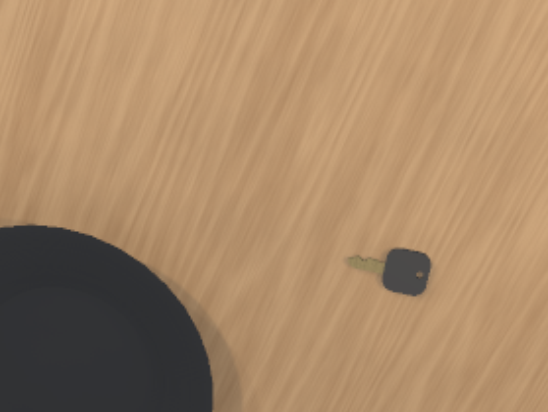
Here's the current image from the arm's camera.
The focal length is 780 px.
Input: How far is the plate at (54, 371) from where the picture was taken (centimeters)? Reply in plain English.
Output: The distance from the camera to the plate at (54, 371) is 46.0cm.
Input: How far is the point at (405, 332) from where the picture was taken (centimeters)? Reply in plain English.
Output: The distance from the camera to the point at (405, 332) is 42.1cm.
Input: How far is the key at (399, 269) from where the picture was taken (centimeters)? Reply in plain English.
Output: The distance from the camera to the key at (399, 269) is 41.1cm.
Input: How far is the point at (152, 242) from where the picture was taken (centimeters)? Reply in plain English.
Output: The distance from the camera to the point at (152, 242) is 43.7cm.
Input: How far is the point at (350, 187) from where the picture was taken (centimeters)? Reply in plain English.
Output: The distance from the camera to the point at (350, 187) is 41.0cm.
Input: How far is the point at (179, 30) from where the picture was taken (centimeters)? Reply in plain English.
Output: The distance from the camera to the point at (179, 30) is 41.0cm.
